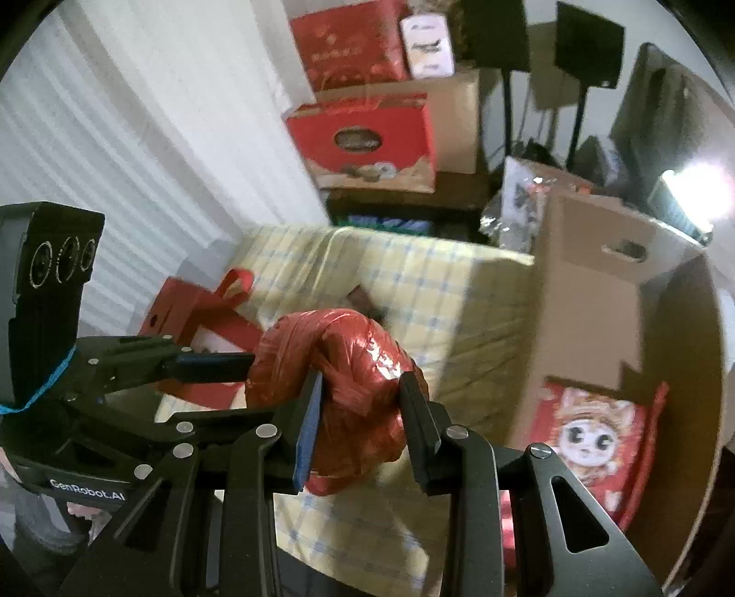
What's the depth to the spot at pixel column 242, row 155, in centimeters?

42 cm

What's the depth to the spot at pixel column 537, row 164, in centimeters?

52 cm

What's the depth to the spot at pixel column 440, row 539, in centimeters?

20 cm

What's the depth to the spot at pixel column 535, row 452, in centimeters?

6 cm

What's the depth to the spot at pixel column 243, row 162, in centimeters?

43 cm

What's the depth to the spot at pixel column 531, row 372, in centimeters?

16 cm

